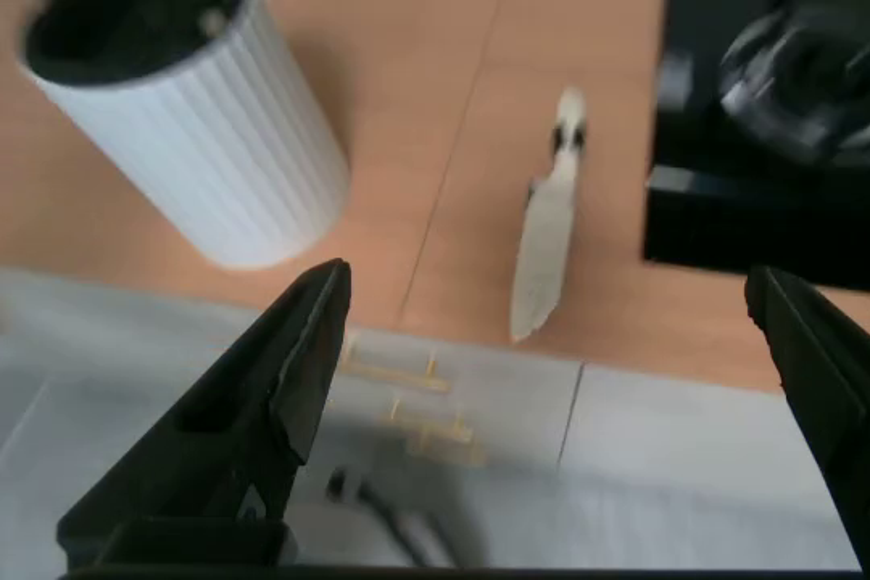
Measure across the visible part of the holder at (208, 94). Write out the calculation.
Actual span ≈ 13.6 cm
Edges: (128, 174), (275, 29)
Span in pixels = √((275 − 128)² + (174 − 29)²) = 206 px
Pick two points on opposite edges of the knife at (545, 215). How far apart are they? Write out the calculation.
Actual span ≈ 4.5 cm
Edges: (525, 212), (573, 220)
Span in pixels = √((573 − 525)² + (220 − 212)²) = 49 px
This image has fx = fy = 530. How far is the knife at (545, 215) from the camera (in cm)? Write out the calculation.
Distance = focal length × actual span ÷ span in pixels = 530 × 4.5 ÷ 49 = 48.7 cm
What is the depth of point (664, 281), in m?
0.456
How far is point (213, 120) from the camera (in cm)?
32.5
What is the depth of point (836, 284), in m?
0.454
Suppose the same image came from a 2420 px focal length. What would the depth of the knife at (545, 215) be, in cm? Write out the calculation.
Distance = focal length × actual span ÷ span in pixels = 2420 × 4.5 ÷ 49 = 222.2 cm
